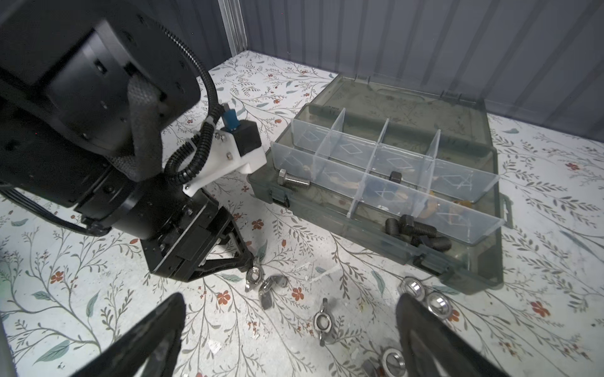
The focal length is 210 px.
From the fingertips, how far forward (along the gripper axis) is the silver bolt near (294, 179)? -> Approximately 23.6 centimetres
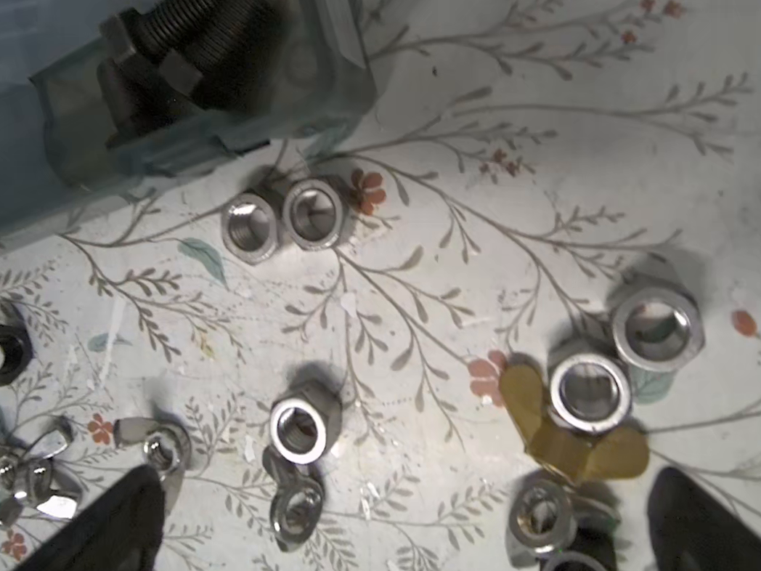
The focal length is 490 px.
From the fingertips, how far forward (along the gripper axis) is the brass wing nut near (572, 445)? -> Approximately 4.2 centimetres
